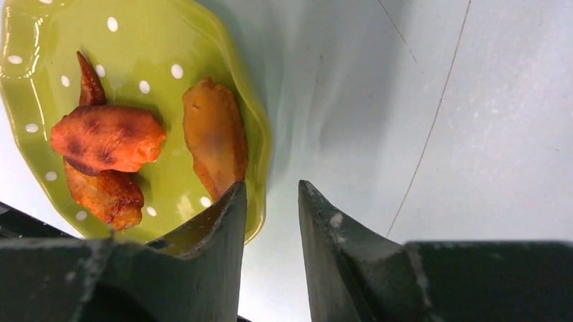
Prompt: With 1.1 inches more along my pointing direction, would I still be short of the yellow-green dotted plate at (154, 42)?
Response: yes

Prompt: Side of the yellow-green dotted plate with respect to the end effector: left or right?
Response: left

